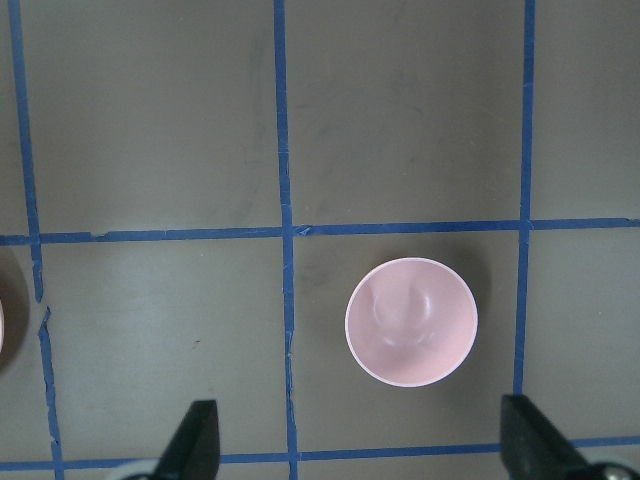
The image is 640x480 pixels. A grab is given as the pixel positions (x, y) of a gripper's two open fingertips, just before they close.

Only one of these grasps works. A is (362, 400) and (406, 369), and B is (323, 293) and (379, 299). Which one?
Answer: B

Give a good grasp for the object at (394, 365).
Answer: [[420, 312], [485, 332]]

